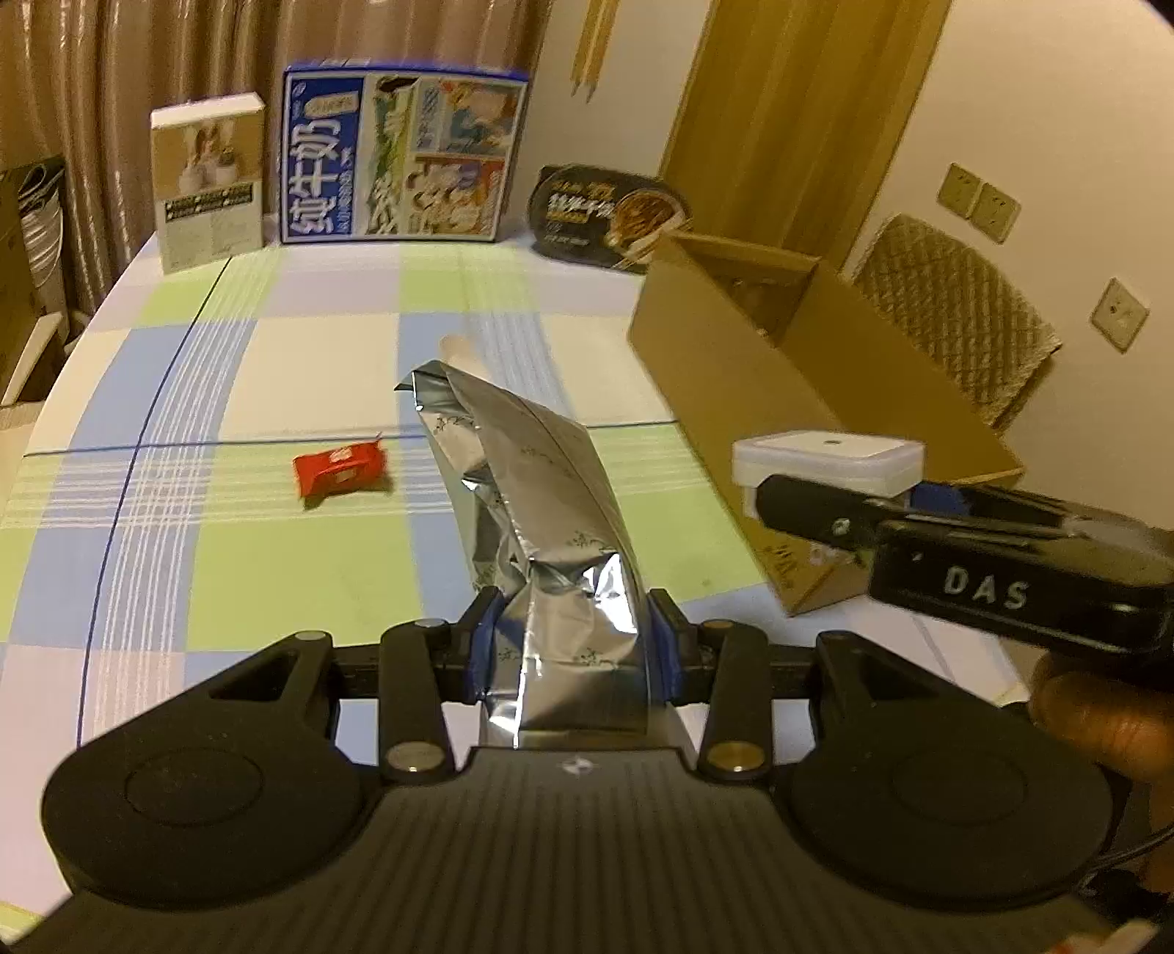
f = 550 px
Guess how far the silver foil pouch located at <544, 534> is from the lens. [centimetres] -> About 11.9 centimetres from the camera.
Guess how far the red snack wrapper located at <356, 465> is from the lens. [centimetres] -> About 34.1 centimetres from the camera.
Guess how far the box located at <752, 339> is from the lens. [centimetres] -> About 36.7 centimetres from the camera.
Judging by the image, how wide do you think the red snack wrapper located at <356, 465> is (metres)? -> Around 0.030 metres, I'd say.
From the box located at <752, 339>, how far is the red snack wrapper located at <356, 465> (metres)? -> About 0.284 metres apart.
